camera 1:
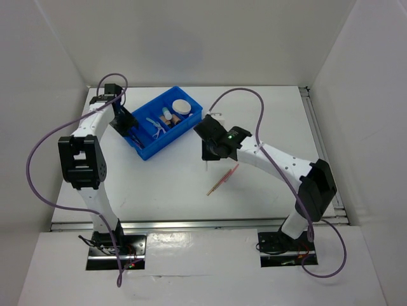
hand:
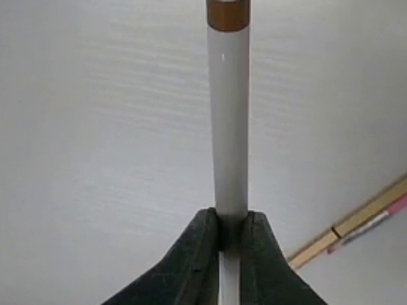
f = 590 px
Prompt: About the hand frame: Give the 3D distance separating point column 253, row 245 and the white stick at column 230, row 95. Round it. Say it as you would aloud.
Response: three centimetres

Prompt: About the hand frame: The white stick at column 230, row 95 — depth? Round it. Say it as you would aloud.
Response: eleven centimetres

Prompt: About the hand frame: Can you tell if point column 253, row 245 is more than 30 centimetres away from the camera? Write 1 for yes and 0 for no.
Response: 0

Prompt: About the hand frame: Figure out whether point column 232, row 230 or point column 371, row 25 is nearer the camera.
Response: point column 232, row 230

